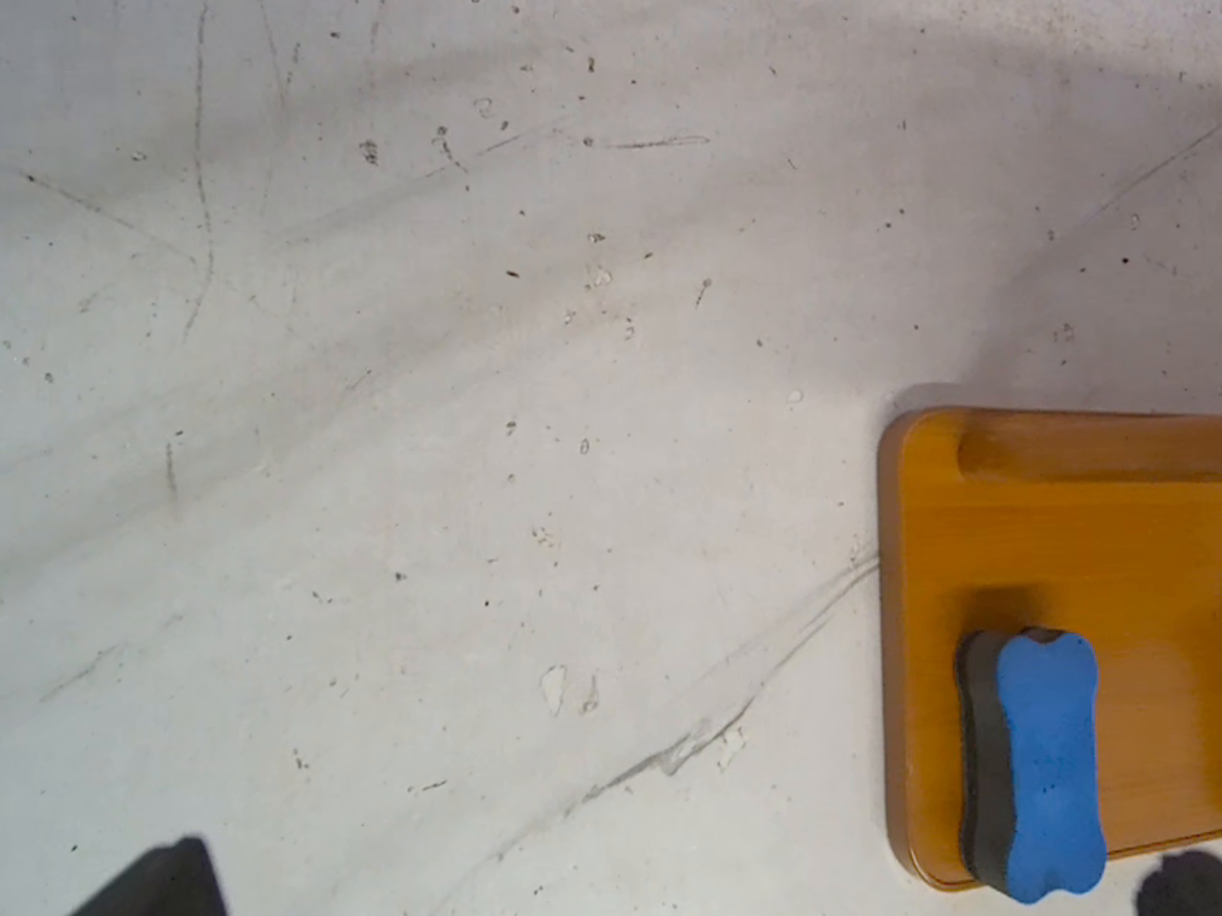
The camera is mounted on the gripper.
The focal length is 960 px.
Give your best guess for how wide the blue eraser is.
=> 4cm
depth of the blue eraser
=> 28cm
